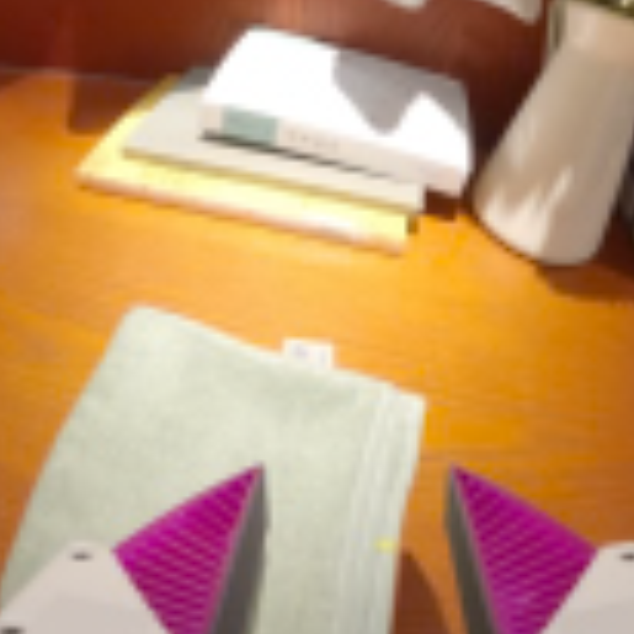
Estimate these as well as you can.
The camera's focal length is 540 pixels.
[INFO] the surface at (341, 550) camera depth (m): 0.248
[INFO] d(the surface at (3, 40), the surface at (501, 427)) (m): 0.702
[INFO] deeper object, the surface at (501, 427) vs the surface at (156, 9): surface at (156, 9)
[INFO] distance camera to the surface at (46, 113) (m): 0.488
[INFO] sensor-to-surface at (273, 464) distance (m): 0.274
[INFO] estimated 3D distance, the surface at (341, 550) to the surface at (46, 113) (m): 0.501
[INFO] distance from camera to the surface at (3, 40) (m): 0.535
